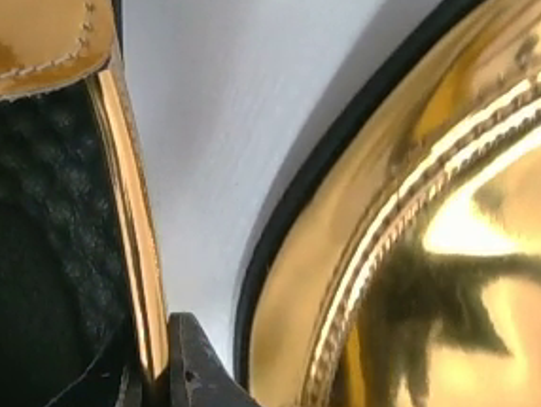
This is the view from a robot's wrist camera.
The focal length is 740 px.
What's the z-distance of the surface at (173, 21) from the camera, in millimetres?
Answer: about 225 millimetres
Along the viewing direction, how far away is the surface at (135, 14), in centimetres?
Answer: about 22 centimetres
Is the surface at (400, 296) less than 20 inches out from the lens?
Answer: yep
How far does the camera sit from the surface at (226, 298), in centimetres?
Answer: about 25 centimetres
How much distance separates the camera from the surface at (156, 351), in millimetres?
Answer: about 110 millimetres
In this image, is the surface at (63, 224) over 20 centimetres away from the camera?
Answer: nope
